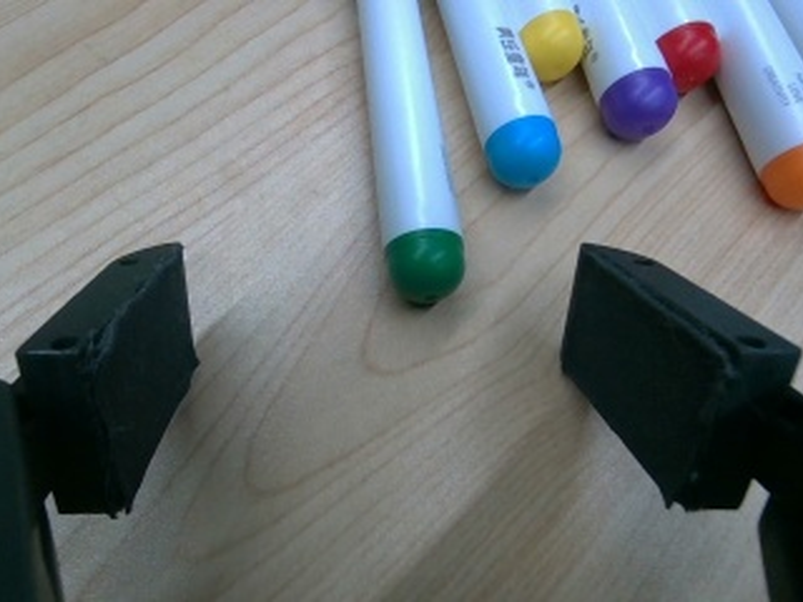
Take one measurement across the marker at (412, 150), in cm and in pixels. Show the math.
Actual span ≈ 1.3 cm
Edges: (375, 155), (443, 147)
Apparent span = √((443 − 375)² + (155 − 147)²) = 68 px
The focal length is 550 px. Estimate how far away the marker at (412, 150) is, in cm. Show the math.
Distance = focal length × actual span / apparent span = 550 × 1.3 / 68 = 10.5 cm
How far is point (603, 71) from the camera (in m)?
0.121
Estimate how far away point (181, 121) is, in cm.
12.7
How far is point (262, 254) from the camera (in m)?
0.112
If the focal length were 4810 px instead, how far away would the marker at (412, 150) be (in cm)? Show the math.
Distance = focal length × actual span / apparent span = 4810 × 1.3 / 68 = 92.0 cm
